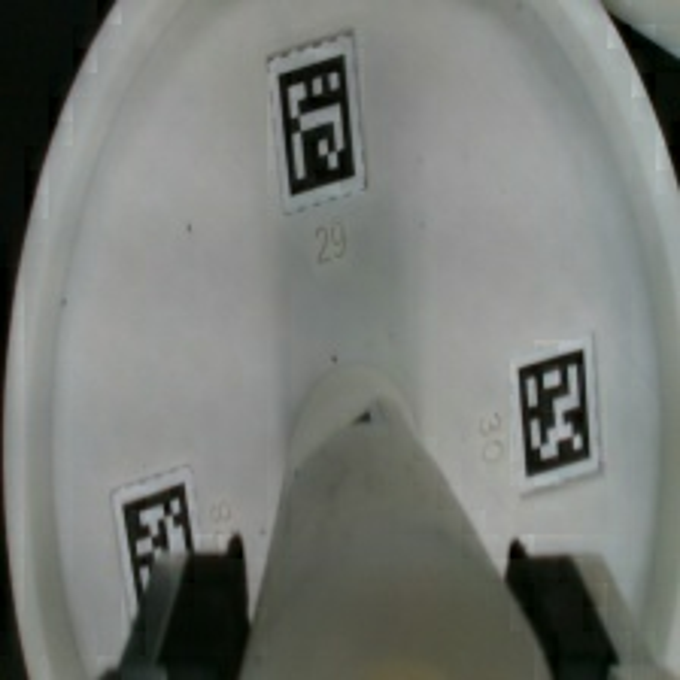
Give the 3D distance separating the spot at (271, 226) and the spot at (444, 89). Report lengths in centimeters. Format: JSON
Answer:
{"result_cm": 5.5}
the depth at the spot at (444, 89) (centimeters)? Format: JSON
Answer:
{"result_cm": 13.9}
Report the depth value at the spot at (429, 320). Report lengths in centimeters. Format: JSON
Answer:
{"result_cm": 14.5}
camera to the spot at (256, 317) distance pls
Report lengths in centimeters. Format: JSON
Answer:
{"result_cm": 14.5}
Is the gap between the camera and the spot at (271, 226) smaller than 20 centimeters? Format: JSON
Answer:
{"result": true}
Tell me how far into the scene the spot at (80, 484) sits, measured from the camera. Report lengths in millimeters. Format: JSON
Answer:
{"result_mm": 149}
